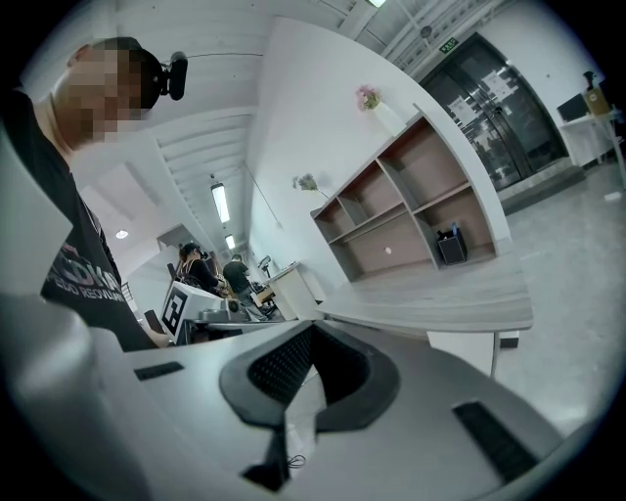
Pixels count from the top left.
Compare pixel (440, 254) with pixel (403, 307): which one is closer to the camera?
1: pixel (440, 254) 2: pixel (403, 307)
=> 2
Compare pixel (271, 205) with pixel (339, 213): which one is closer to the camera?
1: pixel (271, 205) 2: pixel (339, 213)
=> 2
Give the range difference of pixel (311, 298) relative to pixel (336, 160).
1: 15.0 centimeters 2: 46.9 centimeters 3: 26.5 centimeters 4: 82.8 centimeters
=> 2
